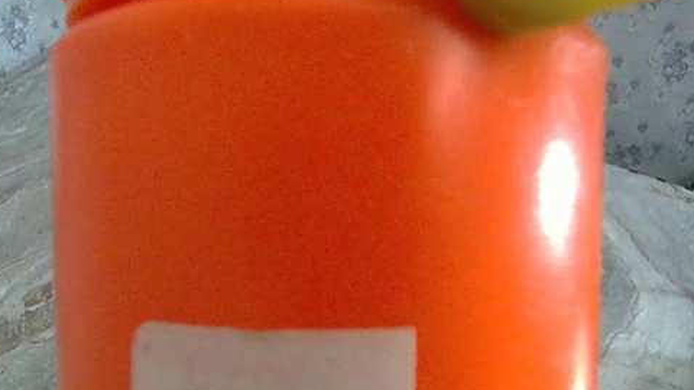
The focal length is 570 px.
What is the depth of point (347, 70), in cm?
4.1
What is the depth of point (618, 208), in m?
0.550
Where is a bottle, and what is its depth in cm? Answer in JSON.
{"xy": [317, 184], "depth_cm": 4.2}
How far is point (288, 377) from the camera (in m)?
0.043
